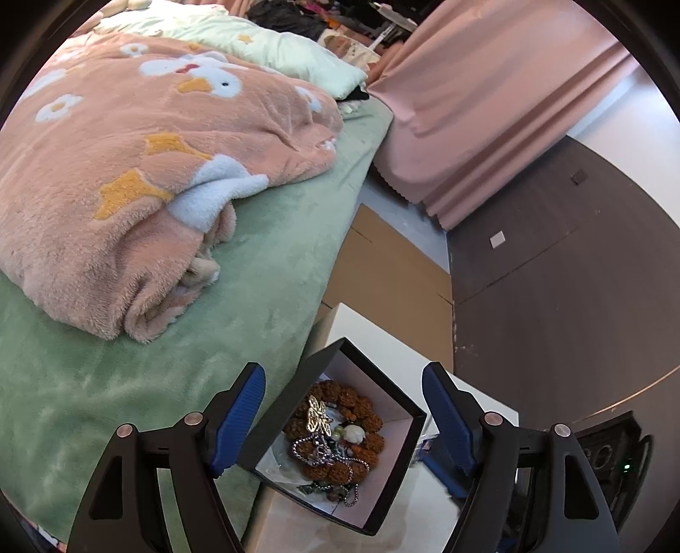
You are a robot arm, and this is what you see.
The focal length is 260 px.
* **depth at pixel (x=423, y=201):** 1537 millimeters
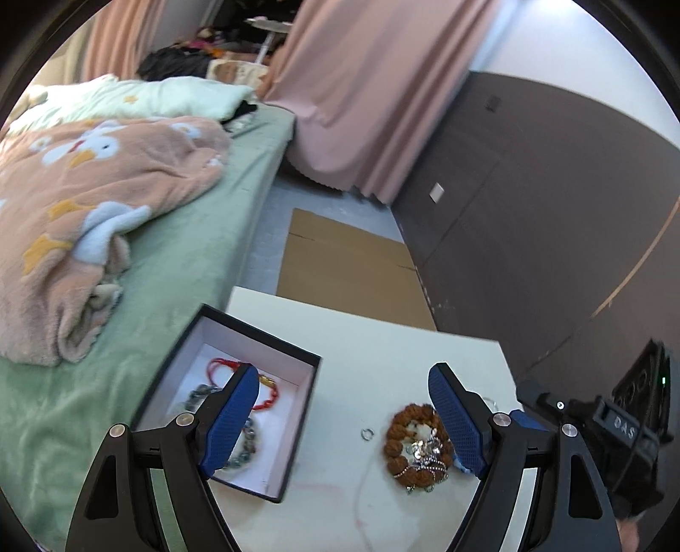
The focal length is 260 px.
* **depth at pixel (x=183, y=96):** 460 millimeters
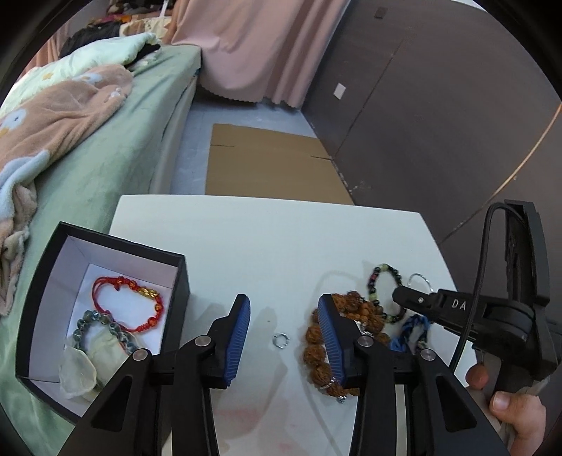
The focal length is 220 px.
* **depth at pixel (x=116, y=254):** 112 millimeters
